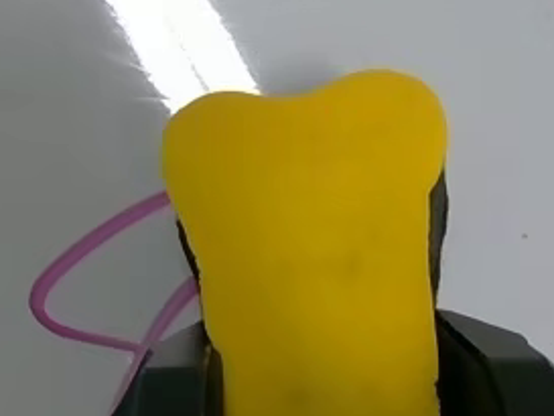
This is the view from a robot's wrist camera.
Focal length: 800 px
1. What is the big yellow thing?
It looks like a sponge or an eraser with a curved top edge.
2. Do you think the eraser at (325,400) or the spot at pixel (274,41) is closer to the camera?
The eraser at (325,400).
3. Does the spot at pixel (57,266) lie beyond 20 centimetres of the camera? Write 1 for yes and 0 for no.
0
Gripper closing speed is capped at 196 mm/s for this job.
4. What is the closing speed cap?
196 mm/s
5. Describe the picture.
A yellow, sponge-like block with dark edges is held by a black gripper over a shiny pale surface with a pinkish-purple looping line on it.
